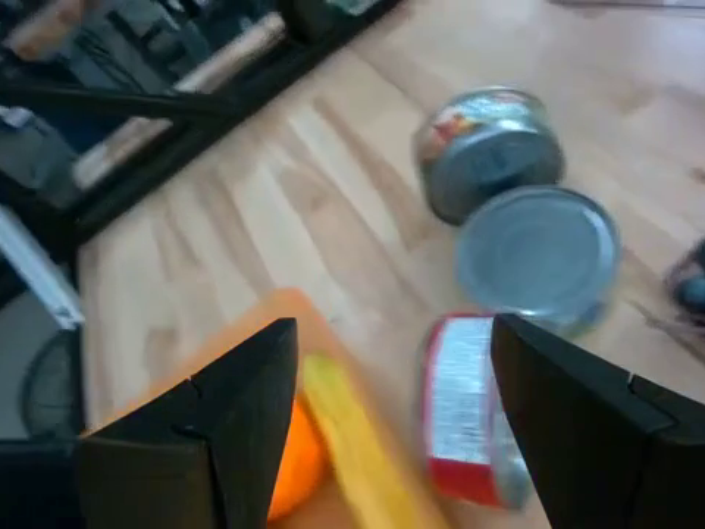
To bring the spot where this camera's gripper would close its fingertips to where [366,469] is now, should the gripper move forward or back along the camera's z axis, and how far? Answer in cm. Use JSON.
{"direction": "forward", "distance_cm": 11.5}

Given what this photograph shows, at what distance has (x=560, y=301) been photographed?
23.7 cm

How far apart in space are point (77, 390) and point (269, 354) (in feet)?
1.343

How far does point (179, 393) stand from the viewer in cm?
7.0

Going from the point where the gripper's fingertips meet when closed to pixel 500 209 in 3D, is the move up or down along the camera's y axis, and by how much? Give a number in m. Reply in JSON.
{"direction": "up", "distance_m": 0.050}

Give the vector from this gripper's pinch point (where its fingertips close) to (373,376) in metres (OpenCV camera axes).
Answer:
(0.001, 0.051, 0.189)

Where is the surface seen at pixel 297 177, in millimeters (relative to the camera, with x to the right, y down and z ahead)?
(-50, -79, 437)

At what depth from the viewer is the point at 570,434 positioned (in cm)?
7.5

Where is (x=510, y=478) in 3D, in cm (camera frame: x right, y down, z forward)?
(6.1, 8.3, 18.5)

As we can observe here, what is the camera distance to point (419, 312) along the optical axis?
30.9 centimetres

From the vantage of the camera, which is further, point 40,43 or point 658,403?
point 40,43

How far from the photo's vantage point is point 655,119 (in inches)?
12.01

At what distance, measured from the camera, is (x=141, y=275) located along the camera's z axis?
0.462 meters

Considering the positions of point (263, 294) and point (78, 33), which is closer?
point (263, 294)

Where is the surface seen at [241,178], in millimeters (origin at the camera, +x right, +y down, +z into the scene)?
(-109, -84, 474)

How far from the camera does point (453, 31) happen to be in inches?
17.68

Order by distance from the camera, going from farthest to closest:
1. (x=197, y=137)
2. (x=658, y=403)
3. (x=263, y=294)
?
(x=197, y=137) > (x=263, y=294) > (x=658, y=403)

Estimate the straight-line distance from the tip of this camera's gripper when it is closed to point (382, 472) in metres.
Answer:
0.137

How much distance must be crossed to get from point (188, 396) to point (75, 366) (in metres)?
0.434

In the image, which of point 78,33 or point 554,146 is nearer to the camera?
point 554,146

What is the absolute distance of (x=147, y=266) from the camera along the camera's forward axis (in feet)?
1.533

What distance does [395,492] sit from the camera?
212mm

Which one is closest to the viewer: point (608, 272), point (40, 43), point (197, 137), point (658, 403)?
point (658, 403)

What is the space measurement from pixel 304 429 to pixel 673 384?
18.3 cm

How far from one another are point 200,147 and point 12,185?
0.188m

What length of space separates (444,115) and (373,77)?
21.9 centimetres

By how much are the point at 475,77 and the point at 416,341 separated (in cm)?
23.9
